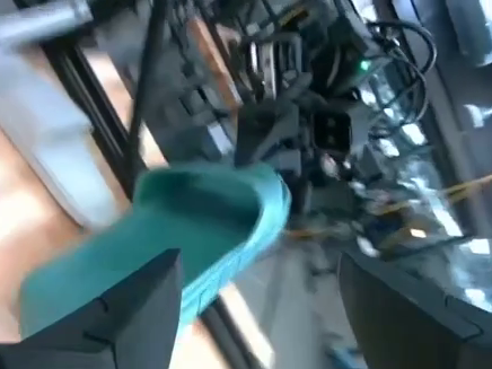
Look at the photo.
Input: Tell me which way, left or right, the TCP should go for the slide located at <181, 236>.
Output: left
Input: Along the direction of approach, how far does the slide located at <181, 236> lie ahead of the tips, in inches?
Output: 6 inches
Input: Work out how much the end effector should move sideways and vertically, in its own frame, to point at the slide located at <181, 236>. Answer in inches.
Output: left: 2 inches, down: 3 inches
